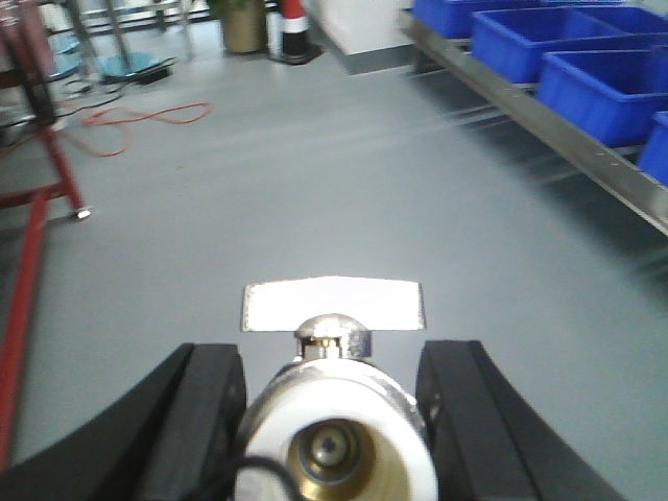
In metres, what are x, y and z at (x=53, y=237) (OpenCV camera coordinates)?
(-0.902, 0.035, 1.760)

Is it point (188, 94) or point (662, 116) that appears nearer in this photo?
point (662, 116)

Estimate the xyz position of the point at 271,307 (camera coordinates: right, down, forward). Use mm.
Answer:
(-17, 28, 182)

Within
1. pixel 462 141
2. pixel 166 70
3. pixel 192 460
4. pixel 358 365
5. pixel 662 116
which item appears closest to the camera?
pixel 192 460

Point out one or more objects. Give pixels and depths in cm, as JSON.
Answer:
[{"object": "valve", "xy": [333, 459], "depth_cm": 11.4}]

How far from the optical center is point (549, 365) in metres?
1.359

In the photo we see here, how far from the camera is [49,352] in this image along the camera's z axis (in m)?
1.416

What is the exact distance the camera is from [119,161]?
2089mm

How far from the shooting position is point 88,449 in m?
0.079

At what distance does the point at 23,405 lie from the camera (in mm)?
1300

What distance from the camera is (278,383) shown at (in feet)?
0.366

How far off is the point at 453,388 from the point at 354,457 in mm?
30

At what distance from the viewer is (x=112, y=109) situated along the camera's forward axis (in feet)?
7.870

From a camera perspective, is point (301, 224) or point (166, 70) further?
point (166, 70)

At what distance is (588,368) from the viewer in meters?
1.350

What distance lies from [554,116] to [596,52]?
0.264m

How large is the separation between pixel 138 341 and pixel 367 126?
1337 millimetres

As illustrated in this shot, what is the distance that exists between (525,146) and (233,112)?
1.285 metres
